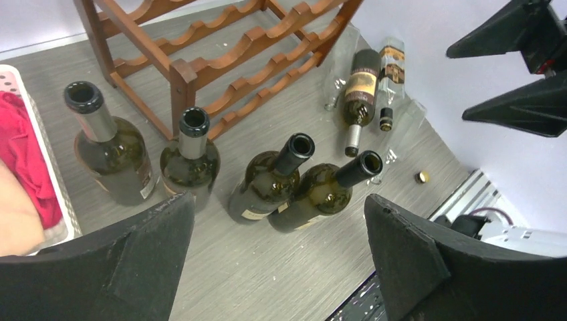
(1) Counting sideways only, which of the wine bottle seen at (321,196) or the labelled bottle seen at (190,160) sits farther from the right side of the frame?
Solution: the labelled bottle
(2) Which way could the wine bottle seen at (321,196) slide in the image and risk hitting the labelled bottle seen at (190,160), left or right?
Solution: left
